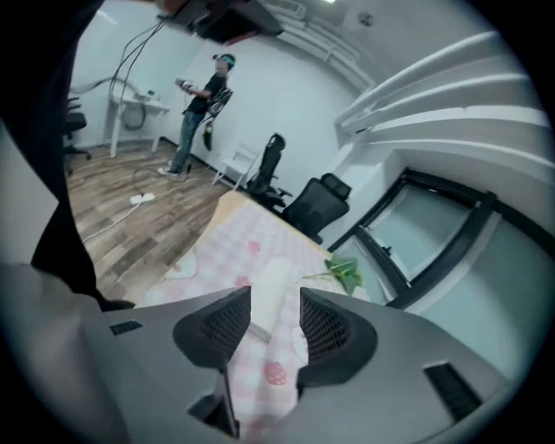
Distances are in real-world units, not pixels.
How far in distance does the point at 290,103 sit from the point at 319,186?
1527mm

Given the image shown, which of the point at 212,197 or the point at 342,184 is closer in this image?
the point at 342,184

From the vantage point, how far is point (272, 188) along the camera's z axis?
1.71m

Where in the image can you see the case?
[270, 276]

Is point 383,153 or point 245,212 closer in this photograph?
point 245,212

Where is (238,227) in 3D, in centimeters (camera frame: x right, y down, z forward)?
(-10.8, 1.5, 35.5)

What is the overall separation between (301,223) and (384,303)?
1017 millimetres

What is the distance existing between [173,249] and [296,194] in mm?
1962

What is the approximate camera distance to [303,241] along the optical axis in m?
0.54

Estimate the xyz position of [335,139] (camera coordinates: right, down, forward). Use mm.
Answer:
(952, -1358, 1828)

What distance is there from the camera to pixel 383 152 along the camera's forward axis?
3.575 feet

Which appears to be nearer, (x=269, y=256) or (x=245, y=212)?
(x=269, y=256)

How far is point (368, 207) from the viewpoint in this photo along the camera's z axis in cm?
123.8

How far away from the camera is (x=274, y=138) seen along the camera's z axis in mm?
1372

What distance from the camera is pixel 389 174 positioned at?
106.0cm

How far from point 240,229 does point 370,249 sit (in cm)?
119.9

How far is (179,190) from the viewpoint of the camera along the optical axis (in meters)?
1.42

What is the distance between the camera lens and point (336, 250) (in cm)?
146.3
